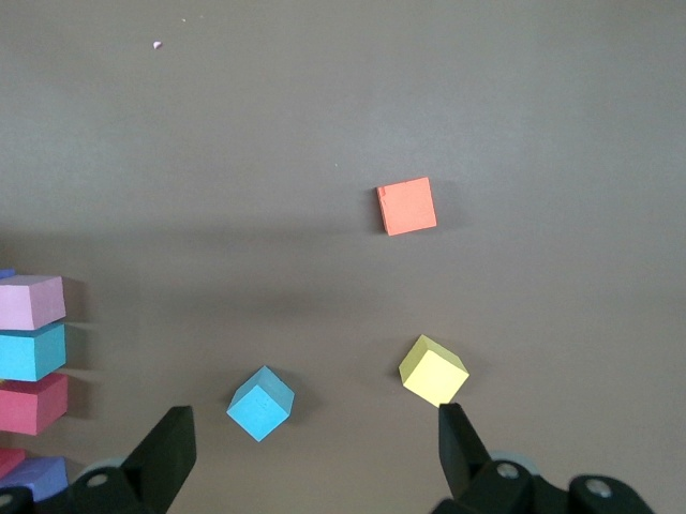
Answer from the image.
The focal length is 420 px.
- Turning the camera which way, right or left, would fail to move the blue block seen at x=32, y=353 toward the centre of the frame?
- Right.
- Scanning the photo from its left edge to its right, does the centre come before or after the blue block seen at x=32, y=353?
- After.
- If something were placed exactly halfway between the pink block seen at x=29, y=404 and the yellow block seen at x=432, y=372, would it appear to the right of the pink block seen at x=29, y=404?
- Yes.
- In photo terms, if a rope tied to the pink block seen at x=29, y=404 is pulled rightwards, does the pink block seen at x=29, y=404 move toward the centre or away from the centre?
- Toward the centre.
